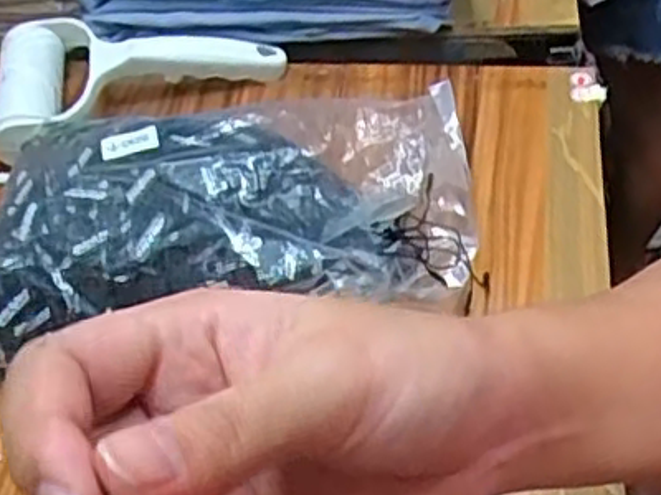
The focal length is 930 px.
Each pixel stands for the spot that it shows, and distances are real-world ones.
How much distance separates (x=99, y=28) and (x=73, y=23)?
20 millimetres

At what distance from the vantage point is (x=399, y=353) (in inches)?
8.05

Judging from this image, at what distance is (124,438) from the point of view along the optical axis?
17.1 centimetres

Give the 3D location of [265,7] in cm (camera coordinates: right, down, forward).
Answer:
(-4.6, -16.8, 64.8)

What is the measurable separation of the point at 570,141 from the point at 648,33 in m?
0.521

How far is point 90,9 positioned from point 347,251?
316 mm

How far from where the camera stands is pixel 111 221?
48.2 cm

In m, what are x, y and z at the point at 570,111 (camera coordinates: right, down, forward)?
(0.159, -0.090, 0.602)

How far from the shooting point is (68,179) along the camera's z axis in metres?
0.503

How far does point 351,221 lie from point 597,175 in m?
0.165

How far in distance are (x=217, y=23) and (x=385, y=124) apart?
192 mm

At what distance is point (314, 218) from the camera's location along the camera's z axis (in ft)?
1.641

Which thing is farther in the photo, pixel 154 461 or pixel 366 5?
pixel 366 5

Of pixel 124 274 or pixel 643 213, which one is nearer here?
pixel 124 274

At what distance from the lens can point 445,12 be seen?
2.069 feet

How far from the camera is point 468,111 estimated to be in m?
0.618

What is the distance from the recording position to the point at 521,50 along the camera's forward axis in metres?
0.656

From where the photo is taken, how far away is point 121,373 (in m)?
0.194

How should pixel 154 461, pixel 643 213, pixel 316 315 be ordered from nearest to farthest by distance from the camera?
1. pixel 154 461
2. pixel 316 315
3. pixel 643 213

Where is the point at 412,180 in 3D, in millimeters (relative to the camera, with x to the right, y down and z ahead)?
(46, -37, 518)

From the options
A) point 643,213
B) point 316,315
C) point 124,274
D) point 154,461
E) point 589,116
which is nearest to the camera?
point 154,461

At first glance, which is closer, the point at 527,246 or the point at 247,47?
the point at 527,246

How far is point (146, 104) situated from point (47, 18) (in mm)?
98
